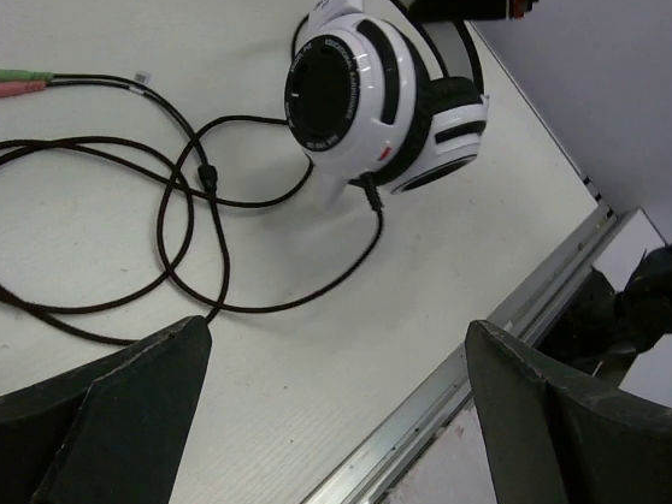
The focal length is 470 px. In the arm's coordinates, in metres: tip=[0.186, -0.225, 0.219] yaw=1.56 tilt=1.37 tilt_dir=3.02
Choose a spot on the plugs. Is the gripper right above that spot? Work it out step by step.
Plugs: pixel (18, 87)
Spot straight below the gripper: (187, 419)
Error right in the image: about -0.150 m
Error up in the image: about 0.208 m
Image right, in the arm's axes = (cos(yaw), sin(yaw)) = (cos(1.56), sin(1.56)) = (0.011, 1.000)
Image up, in the arm's axes = (-sin(yaw), cos(yaw)) = (-1.000, 0.011)
Move = error right * image right + error up * image up = -0.150 * (0.011, 1.000) + 0.208 * (-1.000, 0.011) = (-0.210, -0.148) m
Target = tip + move = (0.186, -0.225) + (-0.210, -0.148) = (-0.024, -0.373) m
Length of the move = sqrt((-0.210)^2 + (-0.148)^2) = 0.257 m
Lined up (within 0.02 m)? 0.257 >= 0.02, so no
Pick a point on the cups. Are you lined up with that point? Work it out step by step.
Cups: pixel (379, 92)
Spot straight below the gripper: (187, 419)
Error right in the image: about 0.039 m
Error up in the image: about 0.154 m
Image right, in the arm's axes = (cos(yaw), sin(yaw)) = (cos(1.56), sin(1.56)) = (0.011, 1.000)
Image up, in the arm's axes = (-sin(yaw), cos(yaw)) = (-1.000, 0.011)
Move = error right * image right + error up * image up = 0.039 * (0.011, 1.000) + 0.154 * (-1.000, 0.011) = (-0.154, 0.041) m
Target = tip + move = (0.186, -0.225) + (-0.154, 0.041) = (0.032, -0.184) m
Length of the move = sqrt((-0.154)^2 + 0.041^2) = 0.159 m
Lined up (within 0.02 m)? 0.159 >= 0.02, so no
